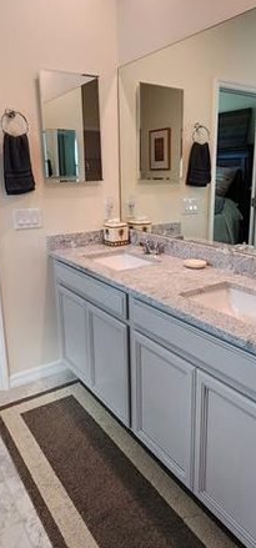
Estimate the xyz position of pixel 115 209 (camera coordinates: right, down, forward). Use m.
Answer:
(-0.09, -0.47, 2.69)

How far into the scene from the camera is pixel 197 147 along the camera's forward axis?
208 centimetres

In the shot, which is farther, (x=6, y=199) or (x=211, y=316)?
(x=6, y=199)

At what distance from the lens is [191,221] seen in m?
2.18

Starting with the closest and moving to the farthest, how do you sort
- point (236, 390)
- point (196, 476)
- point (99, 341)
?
1. point (236, 390)
2. point (196, 476)
3. point (99, 341)

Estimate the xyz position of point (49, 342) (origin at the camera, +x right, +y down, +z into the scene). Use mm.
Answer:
(-539, 468, 2632)

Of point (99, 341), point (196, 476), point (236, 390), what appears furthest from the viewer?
point (99, 341)

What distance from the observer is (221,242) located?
1982 millimetres

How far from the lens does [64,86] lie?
229 centimetres

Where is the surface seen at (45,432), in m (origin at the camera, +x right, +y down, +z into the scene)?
(-0.45, 0.86, 2.11)

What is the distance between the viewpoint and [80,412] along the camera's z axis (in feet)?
7.46

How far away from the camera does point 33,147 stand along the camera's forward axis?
88.8 inches

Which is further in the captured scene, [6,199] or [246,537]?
[6,199]

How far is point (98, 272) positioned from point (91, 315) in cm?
28

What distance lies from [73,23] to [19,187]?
107cm

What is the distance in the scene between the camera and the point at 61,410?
2.30 metres

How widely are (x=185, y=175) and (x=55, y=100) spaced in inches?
36.0

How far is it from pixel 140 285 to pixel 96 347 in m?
0.58

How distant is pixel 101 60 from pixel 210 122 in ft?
3.11

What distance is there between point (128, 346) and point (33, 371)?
1097 mm

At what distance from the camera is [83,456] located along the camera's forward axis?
193 centimetres

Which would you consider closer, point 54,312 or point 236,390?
point 236,390

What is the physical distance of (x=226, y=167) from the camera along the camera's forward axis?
6.25ft
